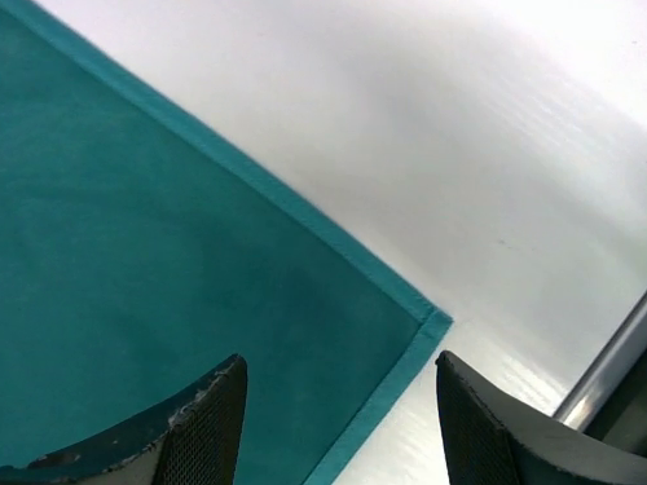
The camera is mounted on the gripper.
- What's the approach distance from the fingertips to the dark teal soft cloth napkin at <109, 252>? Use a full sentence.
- The forward offset of the dark teal soft cloth napkin at <109, 252> from the gripper's fingertips along the gripper's pointing direction is 0.047 meters.
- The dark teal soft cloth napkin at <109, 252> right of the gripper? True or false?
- False
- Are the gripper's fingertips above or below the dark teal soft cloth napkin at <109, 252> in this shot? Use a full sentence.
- In the shot, the gripper's fingertips are below the dark teal soft cloth napkin at <109, 252>.
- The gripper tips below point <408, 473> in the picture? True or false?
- False.
